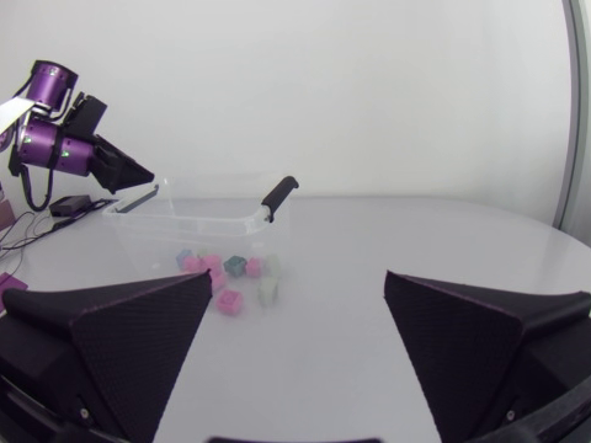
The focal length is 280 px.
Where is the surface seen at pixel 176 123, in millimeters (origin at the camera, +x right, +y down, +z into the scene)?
(-380, -307, 797)

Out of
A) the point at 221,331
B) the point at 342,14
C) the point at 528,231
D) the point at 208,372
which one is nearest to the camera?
the point at 208,372

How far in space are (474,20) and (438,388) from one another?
0.860 metres

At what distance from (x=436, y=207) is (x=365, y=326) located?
454 mm

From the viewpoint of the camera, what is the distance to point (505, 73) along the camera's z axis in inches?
21.31

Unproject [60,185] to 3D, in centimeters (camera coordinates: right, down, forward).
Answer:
(-115.9, -15.9, 101.4)

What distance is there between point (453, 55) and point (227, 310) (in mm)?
795

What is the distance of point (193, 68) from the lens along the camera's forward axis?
0.707 meters

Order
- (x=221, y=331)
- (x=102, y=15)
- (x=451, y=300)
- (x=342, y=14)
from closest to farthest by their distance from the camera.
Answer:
(x=451, y=300) < (x=221, y=331) < (x=342, y=14) < (x=102, y=15)

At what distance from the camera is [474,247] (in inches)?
19.24

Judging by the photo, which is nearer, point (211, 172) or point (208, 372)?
point (208, 372)

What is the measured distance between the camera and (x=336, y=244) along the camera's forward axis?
57.1cm

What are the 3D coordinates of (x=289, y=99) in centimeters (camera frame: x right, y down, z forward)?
(-1.6, -33.1, 70.9)

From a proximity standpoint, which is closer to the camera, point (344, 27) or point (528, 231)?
point (528, 231)

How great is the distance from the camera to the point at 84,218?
2.854 ft

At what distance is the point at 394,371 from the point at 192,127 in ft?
2.683

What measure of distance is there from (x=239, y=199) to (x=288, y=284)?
169 mm

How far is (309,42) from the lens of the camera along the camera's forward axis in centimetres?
62.8

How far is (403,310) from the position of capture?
87mm

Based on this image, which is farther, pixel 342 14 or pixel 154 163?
pixel 154 163

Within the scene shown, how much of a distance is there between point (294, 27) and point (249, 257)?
0.626 meters

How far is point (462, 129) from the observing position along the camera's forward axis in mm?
650

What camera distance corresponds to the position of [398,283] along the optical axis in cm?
9.1
